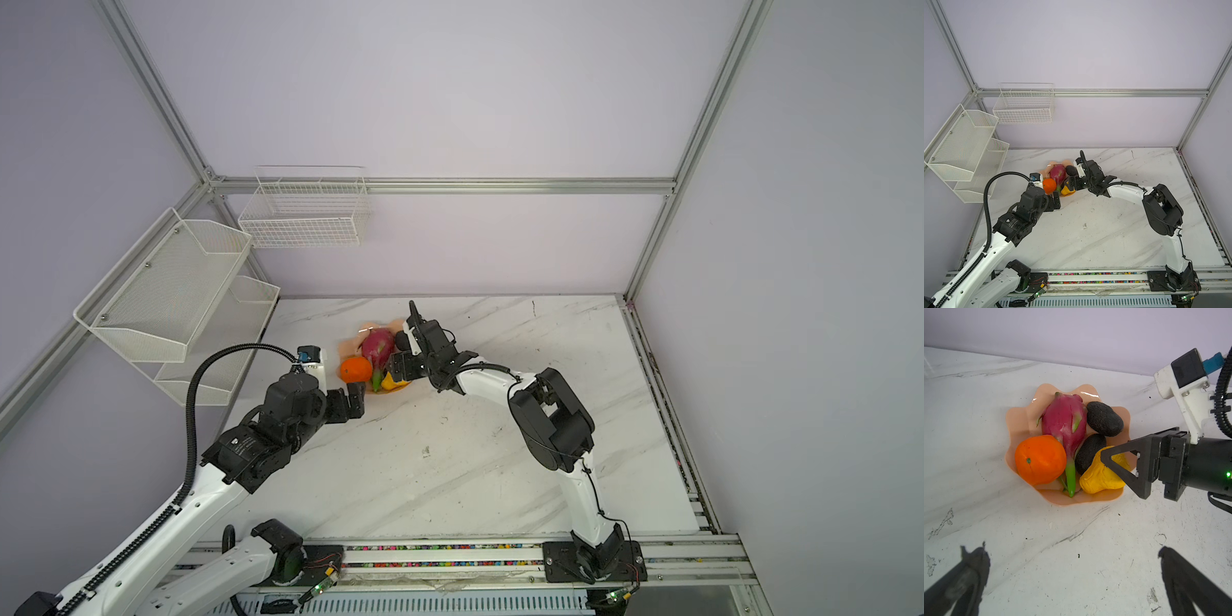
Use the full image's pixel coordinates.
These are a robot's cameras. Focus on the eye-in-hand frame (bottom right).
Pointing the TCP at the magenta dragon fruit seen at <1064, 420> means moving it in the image up.
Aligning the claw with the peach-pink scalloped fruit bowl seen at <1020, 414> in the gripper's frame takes 108 millimeters to the left and 12 millimeters up.
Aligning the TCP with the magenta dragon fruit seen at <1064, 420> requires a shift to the left.
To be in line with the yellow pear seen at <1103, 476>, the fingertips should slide 36 millimeters to the right.
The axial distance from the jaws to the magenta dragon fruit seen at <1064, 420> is 230 millimeters.
